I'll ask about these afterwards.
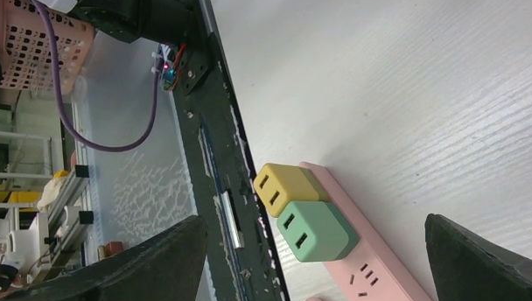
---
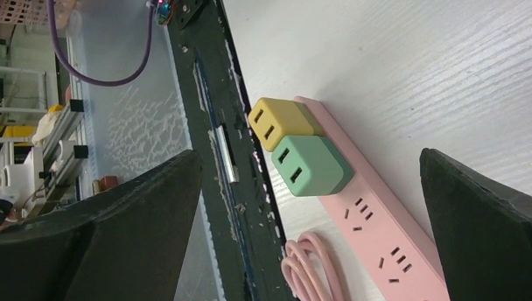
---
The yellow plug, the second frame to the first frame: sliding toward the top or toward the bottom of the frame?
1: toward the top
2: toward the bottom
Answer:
2
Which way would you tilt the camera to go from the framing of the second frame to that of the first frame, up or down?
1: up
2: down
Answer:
1
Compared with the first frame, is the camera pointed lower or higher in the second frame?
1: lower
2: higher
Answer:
1
